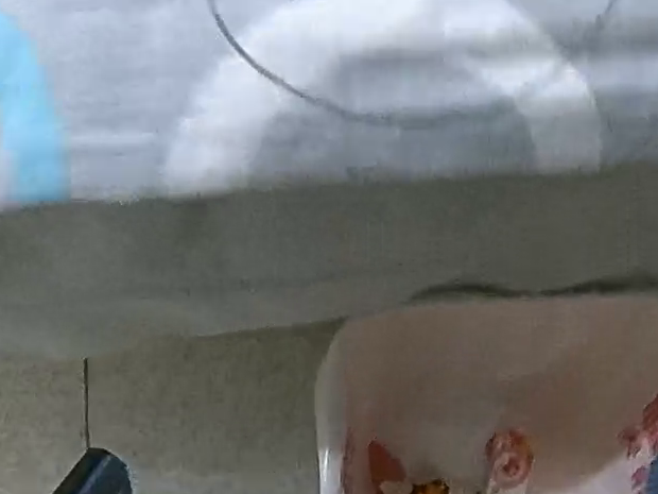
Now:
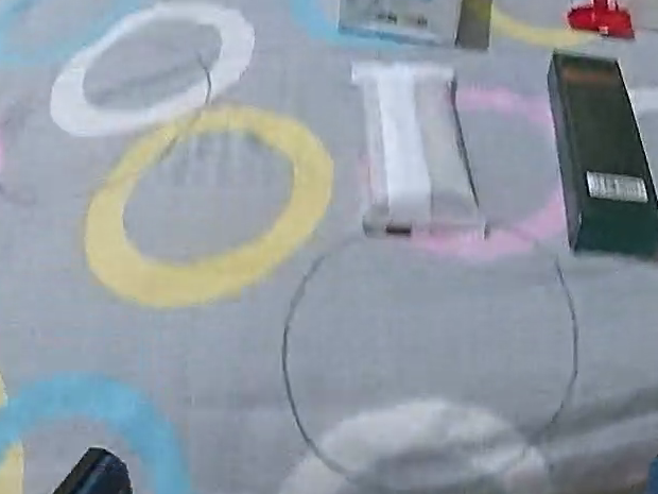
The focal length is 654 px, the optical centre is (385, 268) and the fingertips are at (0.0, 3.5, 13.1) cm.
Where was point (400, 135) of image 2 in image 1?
out of view
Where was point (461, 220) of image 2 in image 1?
out of view
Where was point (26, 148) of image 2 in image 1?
out of view
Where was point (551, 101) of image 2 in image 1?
out of view
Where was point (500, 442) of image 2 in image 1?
[521, 49]
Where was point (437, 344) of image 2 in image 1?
out of view
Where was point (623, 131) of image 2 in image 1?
out of view
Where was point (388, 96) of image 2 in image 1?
out of view
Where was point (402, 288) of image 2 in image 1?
out of view
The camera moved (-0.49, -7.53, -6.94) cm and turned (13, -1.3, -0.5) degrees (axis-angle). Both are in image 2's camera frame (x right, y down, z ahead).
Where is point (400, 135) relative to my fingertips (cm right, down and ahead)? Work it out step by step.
Same point in image 1: out of view, so can't triangulate
Depth by eye ≈ 26.6 cm
Right of the camera = (x − centre x) × depth / focal length = (400 − 385) × 26.6 / 654 = 0.6 cm
Down from the camera = (y − centre y) × depth / focal length = (135 − 268) × 26.6 / 654 = -5.4 cm
Offset = (right, down, depth) − fingertips = (0.6, -5.4, 26.6) − (0.0, 3.5, 13.1) = (0.6, -8.9, 13.5) cm
Is that point where the fingertips would close? no
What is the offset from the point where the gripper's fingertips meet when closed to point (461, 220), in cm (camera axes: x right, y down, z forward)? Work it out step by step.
Same point in image 1: out of view, so can't triangulate
Depth by eye ≈ 25.0 cm
Right of the camera = (x − centre x) × depth / focal length = (461 − 385) × 25.0 / 654 = 2.9 cm
Down from the camera = (y − centre y) × depth / focal length = (220 − 268) × 25.0 / 654 = -1.8 cm
Offset = (right, down, depth) − fingertips = (2.9, -1.8, 25.0) − (0.0, 3.5, 13.1) = (2.9, -5.3, 11.9) cm
Is that point where the fingertips would close? no
